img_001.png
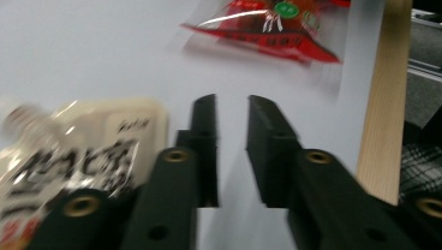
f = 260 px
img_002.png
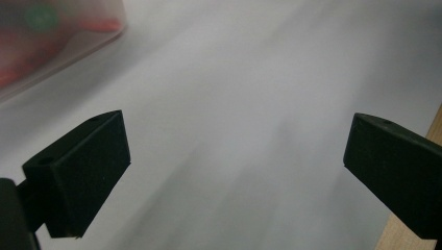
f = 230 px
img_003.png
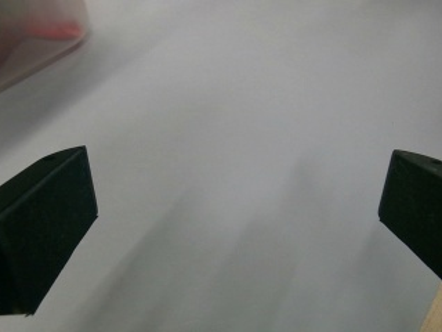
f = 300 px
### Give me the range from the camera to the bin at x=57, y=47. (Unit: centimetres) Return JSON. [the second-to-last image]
{"value_cm": 15.4}

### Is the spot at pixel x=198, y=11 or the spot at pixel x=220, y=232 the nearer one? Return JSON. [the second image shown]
{"value": "spot at pixel x=220, y=232"}

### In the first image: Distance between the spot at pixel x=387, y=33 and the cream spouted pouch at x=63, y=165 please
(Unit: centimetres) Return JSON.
{"value_cm": 26.2}

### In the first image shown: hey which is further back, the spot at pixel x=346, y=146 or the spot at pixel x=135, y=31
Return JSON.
{"value": "spot at pixel x=135, y=31"}

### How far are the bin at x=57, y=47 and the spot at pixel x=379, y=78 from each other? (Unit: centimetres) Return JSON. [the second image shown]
{"value_cm": 23.1}

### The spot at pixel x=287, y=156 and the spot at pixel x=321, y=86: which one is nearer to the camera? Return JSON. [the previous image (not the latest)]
{"value": "spot at pixel x=287, y=156"}

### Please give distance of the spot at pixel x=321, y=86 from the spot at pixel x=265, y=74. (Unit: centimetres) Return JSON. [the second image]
{"value_cm": 4.1}

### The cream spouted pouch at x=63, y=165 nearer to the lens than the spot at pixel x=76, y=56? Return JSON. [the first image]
{"value": true}

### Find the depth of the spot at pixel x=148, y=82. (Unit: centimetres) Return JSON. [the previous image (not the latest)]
{"value_cm": 16.3}

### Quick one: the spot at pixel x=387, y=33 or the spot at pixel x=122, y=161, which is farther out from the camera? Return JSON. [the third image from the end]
{"value": "spot at pixel x=387, y=33"}

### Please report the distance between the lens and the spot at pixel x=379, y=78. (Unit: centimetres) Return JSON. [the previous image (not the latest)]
{"value_cm": 16.7}

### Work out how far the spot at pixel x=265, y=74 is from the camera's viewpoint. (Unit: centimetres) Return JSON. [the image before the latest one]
{"value_cm": 16.8}

